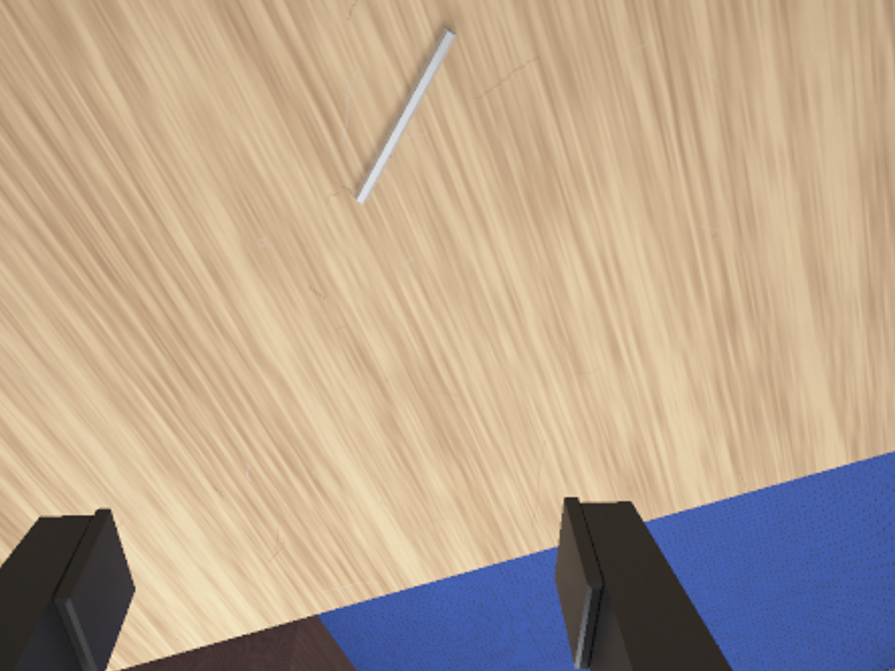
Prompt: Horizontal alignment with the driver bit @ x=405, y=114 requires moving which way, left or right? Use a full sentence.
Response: In this image, the driver bit @ x=405, y=114 sits on the gripper's right.

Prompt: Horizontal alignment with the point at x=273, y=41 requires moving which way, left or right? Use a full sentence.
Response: In this image, the point at x=273, y=41 sits on the gripper's left.

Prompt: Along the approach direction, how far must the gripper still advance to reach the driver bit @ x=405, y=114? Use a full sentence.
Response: The forward distance from the fingertips along the gripper's axis to the driver bit @ x=405, y=114 is 20.7 centimetres.

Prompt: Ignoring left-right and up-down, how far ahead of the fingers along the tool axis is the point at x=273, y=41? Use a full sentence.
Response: The remaining forward travel before the fingers are even with the point at x=273, y=41 is 21.3 centimetres.

